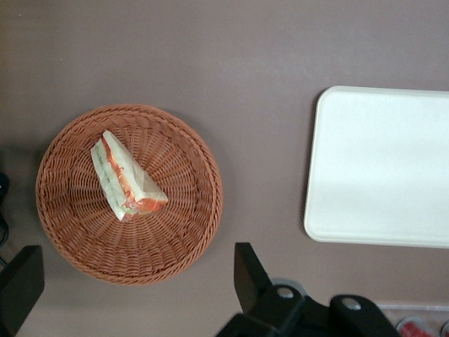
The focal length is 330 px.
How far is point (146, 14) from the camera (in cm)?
52.5
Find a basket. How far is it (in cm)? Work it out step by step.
Position in the image: (180, 227)
Endpoints: (35, 194), (222, 194)
Size in the image = 222 - 35 = 187 px
True size: about 29.1 cm
Distance from the camera = focal length * true size / size in the image = 330 * 29.1 / 187 = 51.4 cm
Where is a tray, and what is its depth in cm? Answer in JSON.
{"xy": [381, 167], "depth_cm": 55.6}
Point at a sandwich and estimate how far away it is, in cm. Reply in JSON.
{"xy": [125, 176], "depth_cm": 45.8}
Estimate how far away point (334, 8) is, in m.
0.52
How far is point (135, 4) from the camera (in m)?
0.52
